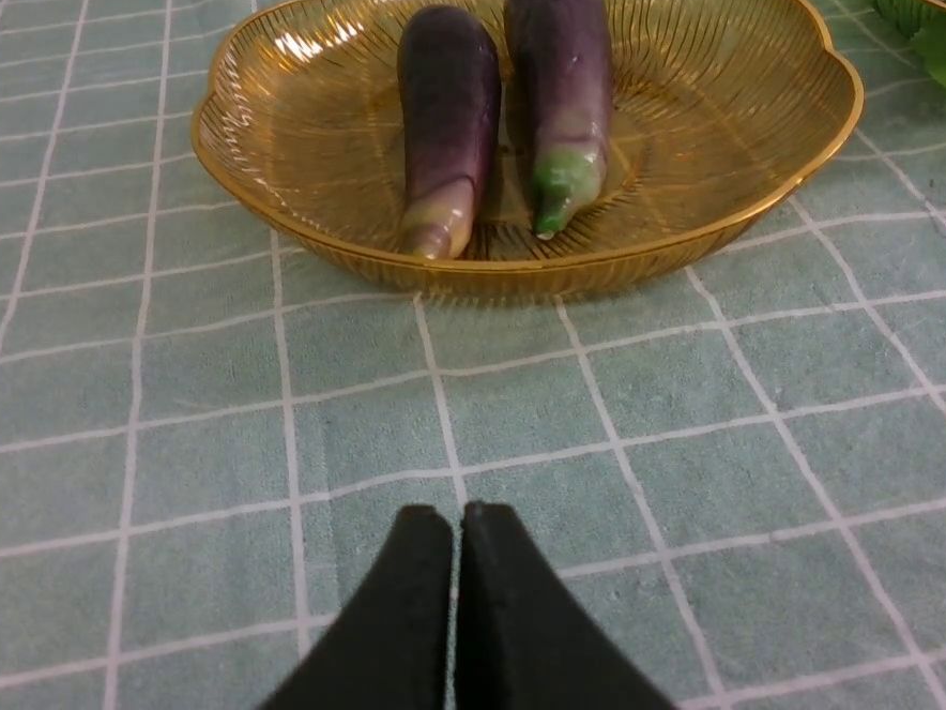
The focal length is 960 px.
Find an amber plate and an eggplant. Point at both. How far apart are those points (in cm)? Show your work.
Amber plate: pixel (736, 85), depth ≈ 40.4 cm
Eggplant: pixel (555, 4), depth ≈ 39.5 cm
Gap across the image ≈ 8.2 cm
Depth gap = 40.4 − 39.5 = 0.9 cm
Distance = √(gap across the image² + depth gap²) = √(8.2² + 0.9²) = 8.2 cm
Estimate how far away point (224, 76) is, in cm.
38.7
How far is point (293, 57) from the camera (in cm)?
41.9
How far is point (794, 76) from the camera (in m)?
0.38
